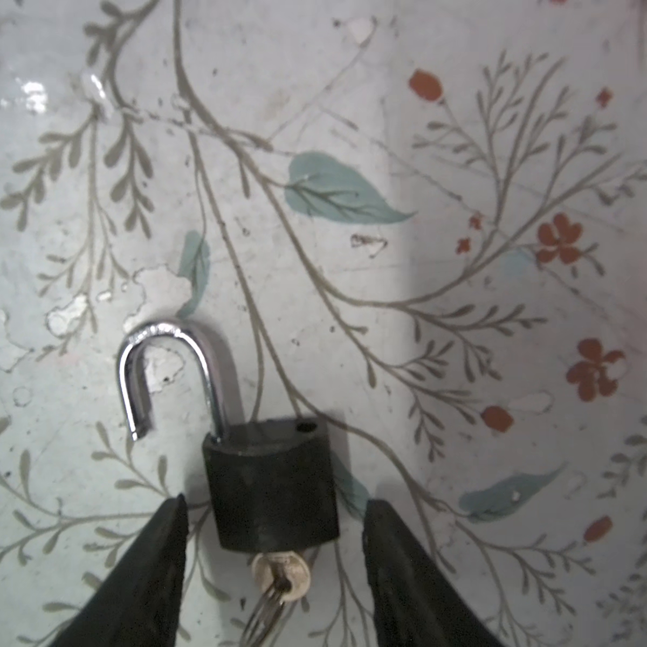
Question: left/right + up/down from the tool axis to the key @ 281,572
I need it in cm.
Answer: 0.2 centimetres right, 2.1 centimetres down

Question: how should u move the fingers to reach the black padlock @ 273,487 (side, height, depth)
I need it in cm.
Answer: 0.0 centimetres right, 1.1 centimetres up, 0.0 centimetres forward

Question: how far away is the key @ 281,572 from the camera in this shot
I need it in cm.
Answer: 10.4 centimetres

